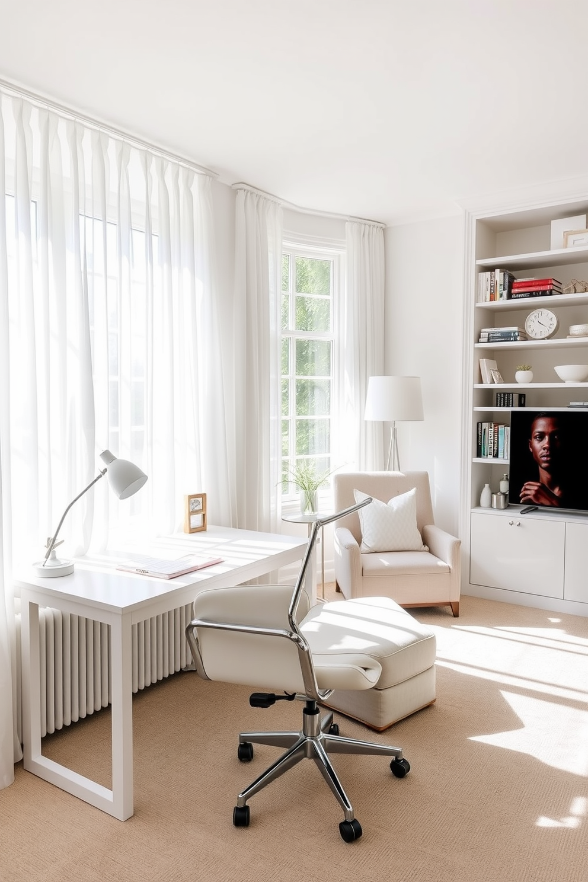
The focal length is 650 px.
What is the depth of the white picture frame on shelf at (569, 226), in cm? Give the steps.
Opposite edges: (550, 229), (586, 229)
True span ≈ 23.0 cm
Span in the image = 586 - 550 = 36 px
Distance from the camera = focal length * true span / span in the image = 650 * 23.0 / 36 = 415.3 cm
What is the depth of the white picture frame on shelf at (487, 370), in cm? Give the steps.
Opposite edges: (488, 358), (488, 384)
True span ≈ 17.2 cm
Span in the image = 384 - 358 = 26 px
Distance from the camera = focal length * true span / span in the image = 650 * 17.2 / 26 = 430.0 cm
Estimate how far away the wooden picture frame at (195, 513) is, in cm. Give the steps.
Opposite edges: (194, 494), (195, 532)
True span ≈ 19.8 cm
Span in the image = sqrt((195 - 194)^2 + (532 - 494)^2) = 38 px
Distance from the camera = focal length * true span / span in the image = 650 * 19.8 / 38 = 338.7 cm
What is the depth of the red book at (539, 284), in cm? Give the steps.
Opposite edges: (511, 286), (562, 284)
True span ≈ 32.4 cm
Span in the image = sqrt((562 - 511)^2 + (286 - 284)^2) = 51 px
Distance from the camera = focal length * true span / span in the image = 650 * 32.4 / 51 = 412.9 cm
